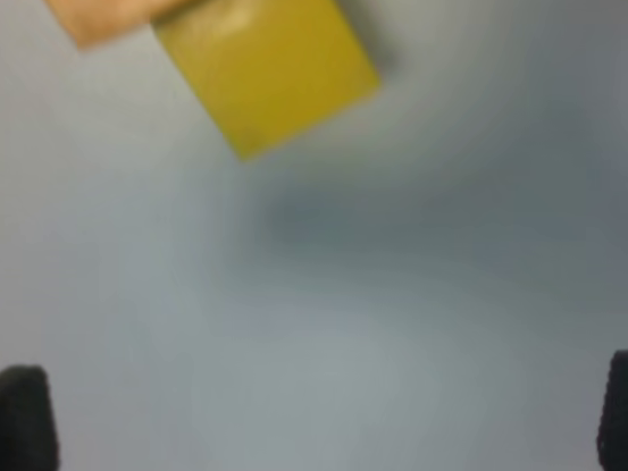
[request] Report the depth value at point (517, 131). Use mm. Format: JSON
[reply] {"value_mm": 209}
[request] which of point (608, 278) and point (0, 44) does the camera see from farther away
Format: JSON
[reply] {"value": "point (608, 278)"}
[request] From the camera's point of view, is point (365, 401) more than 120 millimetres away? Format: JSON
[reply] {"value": true}
